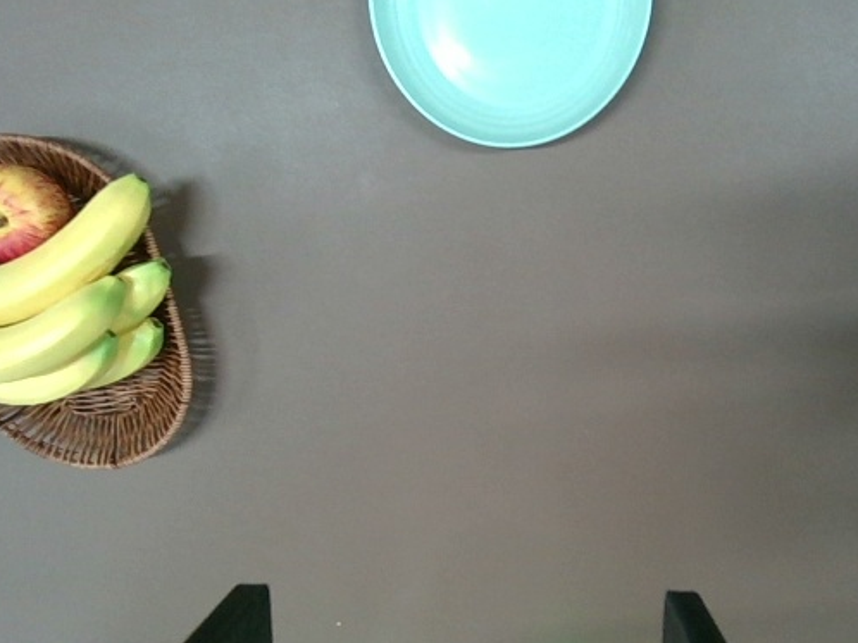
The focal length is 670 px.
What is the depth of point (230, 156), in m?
0.526
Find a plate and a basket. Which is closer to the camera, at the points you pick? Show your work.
Plate: pixel (510, 49), depth ~ 49.1 cm
Basket: pixel (109, 428), depth ~ 59.1 cm
Comparison: 49.1 < 59.1
Closer to the camera: plate
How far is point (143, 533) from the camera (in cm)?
64.7
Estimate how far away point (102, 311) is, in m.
0.483
